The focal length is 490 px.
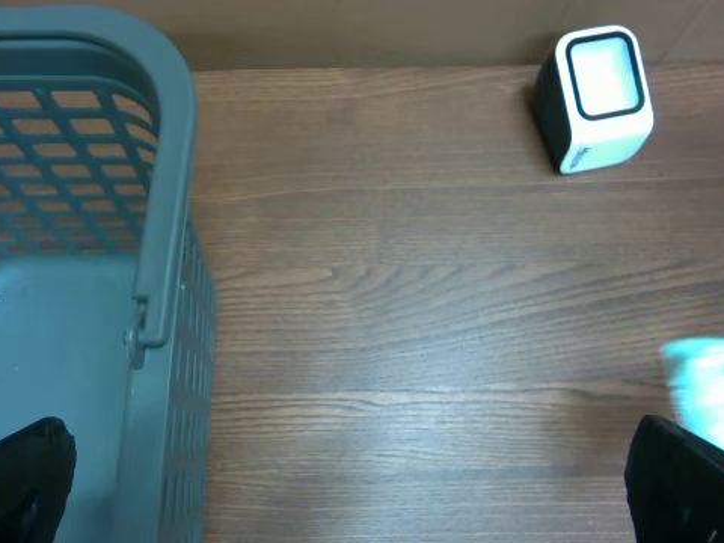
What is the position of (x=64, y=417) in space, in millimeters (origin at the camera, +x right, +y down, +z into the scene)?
(-270, 132, 426)

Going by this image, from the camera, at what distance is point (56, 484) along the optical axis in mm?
86

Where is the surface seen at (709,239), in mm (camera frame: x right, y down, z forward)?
(363, -34, 530)

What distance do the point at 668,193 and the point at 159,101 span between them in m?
0.537

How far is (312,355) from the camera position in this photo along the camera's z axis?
464mm

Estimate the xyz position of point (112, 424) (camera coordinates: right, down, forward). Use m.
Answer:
(-0.225, 0.138, 0.426)

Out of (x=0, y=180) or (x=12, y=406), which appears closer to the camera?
(x=0, y=180)

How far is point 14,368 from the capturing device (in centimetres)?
43.5

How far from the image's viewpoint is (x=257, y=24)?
21.27 inches

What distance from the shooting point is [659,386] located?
1.556ft

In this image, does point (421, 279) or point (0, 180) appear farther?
point (421, 279)

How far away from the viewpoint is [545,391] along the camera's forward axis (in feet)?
1.530

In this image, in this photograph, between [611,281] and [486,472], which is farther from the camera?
[611,281]

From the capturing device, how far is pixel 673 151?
0.566 metres

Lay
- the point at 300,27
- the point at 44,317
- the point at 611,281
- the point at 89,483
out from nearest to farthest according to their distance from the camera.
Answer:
the point at 89,483 < the point at 44,317 < the point at 611,281 < the point at 300,27

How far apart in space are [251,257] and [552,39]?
0.421 meters

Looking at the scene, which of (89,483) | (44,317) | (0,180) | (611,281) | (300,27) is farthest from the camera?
(300,27)

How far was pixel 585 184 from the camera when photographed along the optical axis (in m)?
0.544

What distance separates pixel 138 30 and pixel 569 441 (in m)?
0.458

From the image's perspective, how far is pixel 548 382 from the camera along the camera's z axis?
18.48 inches

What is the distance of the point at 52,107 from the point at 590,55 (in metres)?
0.479

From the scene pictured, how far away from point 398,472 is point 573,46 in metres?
0.444

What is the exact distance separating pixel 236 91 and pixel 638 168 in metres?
0.462
